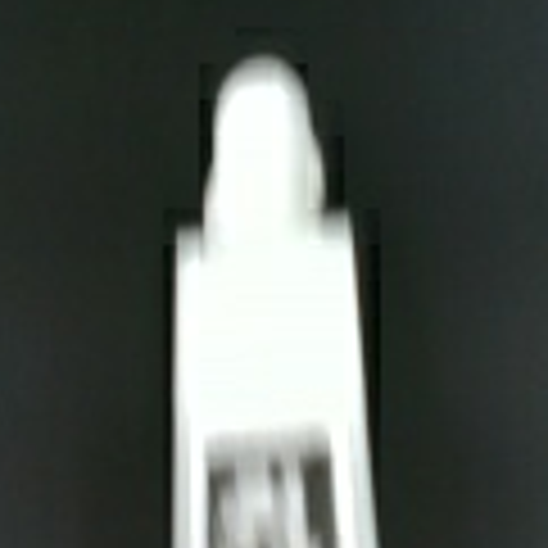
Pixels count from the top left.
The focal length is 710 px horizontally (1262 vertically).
distance from camera to the spot at pixel [491, 70]?
Options: 35 cm | 17 cm | 4 cm | 8 cm
17 cm
If you measured from the camera, how much farther would the spot at pixel [147, 482] be than the spot at pixel [332, 523]?
Options: 1 cm | 4 cm | 2 cm | 7 cm
4 cm
How far away does the spot at pixel [215, 115] sit from the point where this was shot?
Options: 28 cm | 11 cm | 17 cm
17 cm
Work out how far the spot at pixel [328, 92] is from the camera's viewpoint.
Options: 12 cm | 17 cm | 34 cm | 24 cm
17 cm
At what distance from the camera does the spot at pixel [504, 65] appear?
Options: 17 cm | 8 cm
17 cm
Distance between the spot at pixel [504, 65] and the spot at pixel [332, 523] please
Options: 10 cm | 6 cm
10 cm
From the camera, how far is the spot at pixel [455, 92]?
Options: 10 cm | 6 cm | 17 cm
17 cm
How far is the spot at pixel [328, 92] away from the spot at pixel [147, 482]?
Options: 13 cm | 7 cm
7 cm
